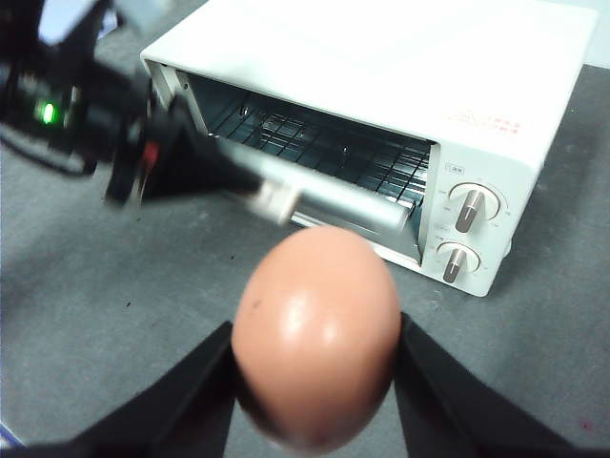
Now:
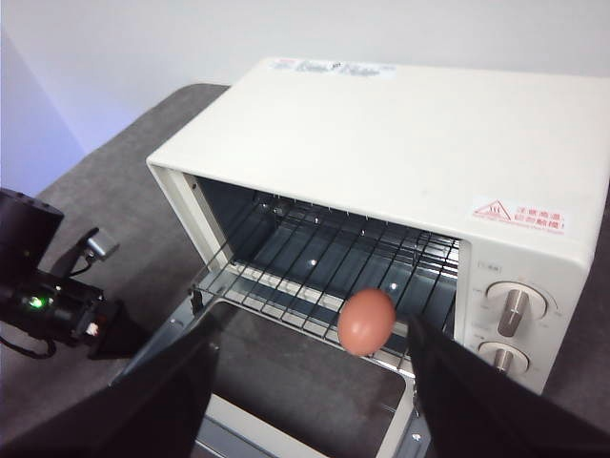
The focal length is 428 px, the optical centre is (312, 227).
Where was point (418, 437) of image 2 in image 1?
hidden
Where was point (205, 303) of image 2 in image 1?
hidden
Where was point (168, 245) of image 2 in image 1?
hidden
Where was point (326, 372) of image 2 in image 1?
hidden
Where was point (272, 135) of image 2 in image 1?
[264, 38]
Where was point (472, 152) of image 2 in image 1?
[452, 66]
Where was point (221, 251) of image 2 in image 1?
hidden
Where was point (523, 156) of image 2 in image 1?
[497, 73]
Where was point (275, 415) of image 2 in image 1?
hidden
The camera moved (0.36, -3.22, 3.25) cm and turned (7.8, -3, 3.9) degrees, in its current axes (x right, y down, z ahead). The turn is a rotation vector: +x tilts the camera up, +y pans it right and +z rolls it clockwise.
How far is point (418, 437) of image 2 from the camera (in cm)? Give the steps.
In image 1: hidden, so can't triangulate
Depth by eye ~ 37.5 cm
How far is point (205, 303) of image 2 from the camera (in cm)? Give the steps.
In image 1: hidden, so can't triangulate
Depth by eye ~ 51.8 cm
